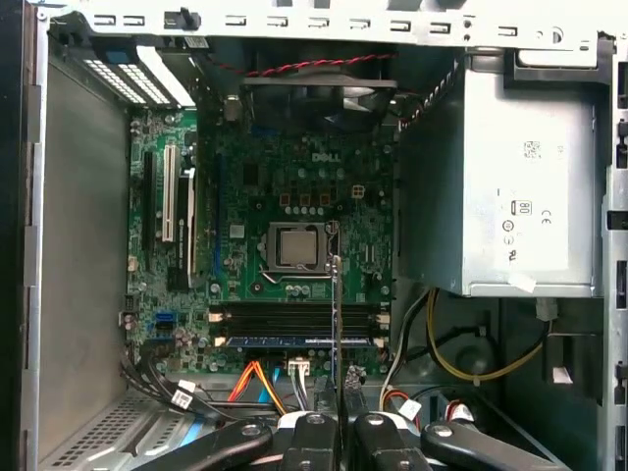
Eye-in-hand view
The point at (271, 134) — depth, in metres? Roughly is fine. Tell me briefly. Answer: Its depth is about 0.36 meters.
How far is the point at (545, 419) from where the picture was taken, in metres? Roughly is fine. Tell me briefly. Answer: Its depth is about 0.29 meters.
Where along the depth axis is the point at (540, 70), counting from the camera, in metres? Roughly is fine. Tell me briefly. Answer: About 0.21 meters.
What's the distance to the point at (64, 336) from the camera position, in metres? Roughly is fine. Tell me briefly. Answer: It's 0.27 meters away.
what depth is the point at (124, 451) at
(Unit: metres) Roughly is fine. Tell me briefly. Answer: Estimated at 0.25 meters.
